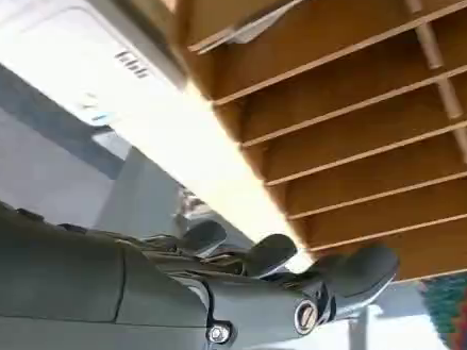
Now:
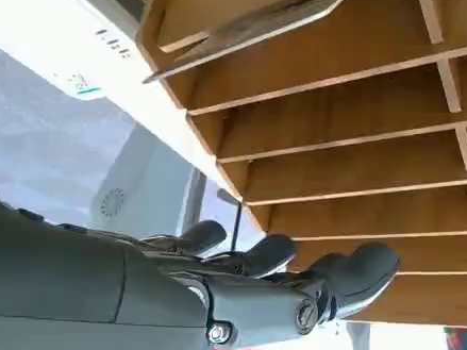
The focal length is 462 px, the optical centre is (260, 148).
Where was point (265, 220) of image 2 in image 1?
[283, 198]
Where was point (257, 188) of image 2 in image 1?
[277, 167]
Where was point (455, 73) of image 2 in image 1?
[433, 35]
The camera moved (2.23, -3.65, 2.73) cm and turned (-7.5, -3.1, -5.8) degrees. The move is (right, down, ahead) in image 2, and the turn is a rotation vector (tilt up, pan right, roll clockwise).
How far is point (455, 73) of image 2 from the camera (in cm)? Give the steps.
In image 1: (433, 35)
Lens distortion: small
Corrected for the turn = (433, 35) rotated by (7.5, 3.1, 5.8) degrees = (484, -14)
Parallax in y = -14 - 73 = -87 px
Pixels from centre = -14 - 148 = -162 px
Depth = (focal length * move down - pixels from centre * move ahead) / parallax = (462 * (-3.65) - (-162) * 2.73) / (-87) = (-1686.3 - (-442.26)) / (-87) = -1244.04 / (-87) = 14.3 cm
